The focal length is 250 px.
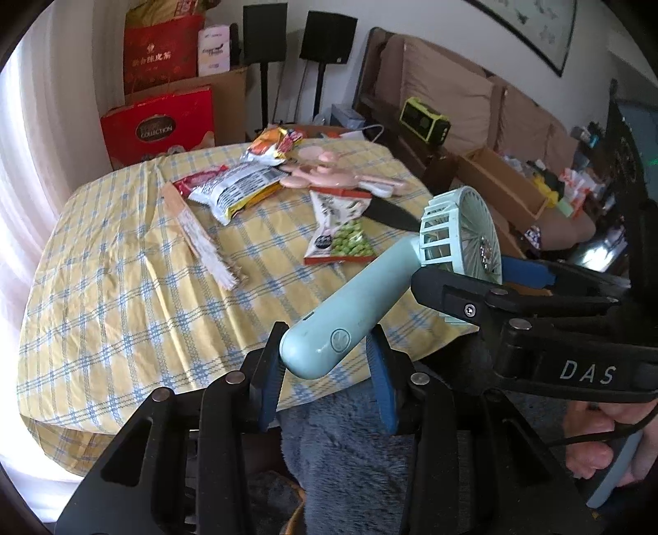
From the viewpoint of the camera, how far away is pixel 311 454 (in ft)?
0.54

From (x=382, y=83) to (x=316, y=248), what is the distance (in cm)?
100.8

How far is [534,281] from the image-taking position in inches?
5.05

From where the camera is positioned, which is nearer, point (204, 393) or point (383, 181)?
point (204, 393)

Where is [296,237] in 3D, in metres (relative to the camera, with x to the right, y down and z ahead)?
(-0.030, -0.029, 0.258)

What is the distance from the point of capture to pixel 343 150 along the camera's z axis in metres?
0.41

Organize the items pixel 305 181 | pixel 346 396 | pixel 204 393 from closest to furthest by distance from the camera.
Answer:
pixel 204 393
pixel 346 396
pixel 305 181

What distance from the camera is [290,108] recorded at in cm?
97.5

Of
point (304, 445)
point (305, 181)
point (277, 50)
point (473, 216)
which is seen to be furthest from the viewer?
point (277, 50)

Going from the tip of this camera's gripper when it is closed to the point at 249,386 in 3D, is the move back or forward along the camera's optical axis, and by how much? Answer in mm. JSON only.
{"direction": "back", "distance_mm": 58}

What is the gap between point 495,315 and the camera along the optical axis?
0.239 ft

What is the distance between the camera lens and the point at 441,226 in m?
0.12

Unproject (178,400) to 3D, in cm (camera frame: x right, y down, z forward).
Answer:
(-4.8, 4.4, 6.4)

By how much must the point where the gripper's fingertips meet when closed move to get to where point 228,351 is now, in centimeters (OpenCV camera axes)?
(-7.1, 2.7, 3.7)

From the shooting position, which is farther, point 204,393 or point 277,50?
point 277,50

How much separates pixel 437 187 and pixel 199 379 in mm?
627

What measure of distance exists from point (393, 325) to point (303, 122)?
43.40 inches

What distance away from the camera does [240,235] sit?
250mm

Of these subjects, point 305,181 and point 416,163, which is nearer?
point 305,181

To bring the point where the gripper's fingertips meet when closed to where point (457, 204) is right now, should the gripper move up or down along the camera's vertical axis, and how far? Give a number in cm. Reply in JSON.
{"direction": "up", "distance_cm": 6.5}

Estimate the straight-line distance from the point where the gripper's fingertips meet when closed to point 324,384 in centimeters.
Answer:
5.8

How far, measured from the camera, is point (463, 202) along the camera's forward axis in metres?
0.12

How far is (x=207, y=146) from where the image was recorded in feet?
1.93

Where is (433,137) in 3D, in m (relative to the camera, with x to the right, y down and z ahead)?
(0.272, -0.325, 0.545)

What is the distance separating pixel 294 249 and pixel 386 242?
100mm

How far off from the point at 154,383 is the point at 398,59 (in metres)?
1.16

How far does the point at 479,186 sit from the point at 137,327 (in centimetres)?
97.9
